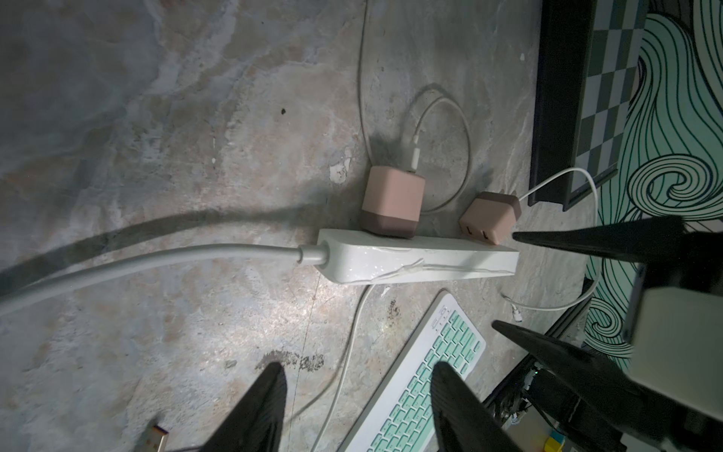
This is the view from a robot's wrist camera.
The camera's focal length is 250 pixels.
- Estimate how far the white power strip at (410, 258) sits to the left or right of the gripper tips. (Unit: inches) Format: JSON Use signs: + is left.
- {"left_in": -1.5}
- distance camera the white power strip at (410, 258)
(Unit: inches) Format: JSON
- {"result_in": 7.3}
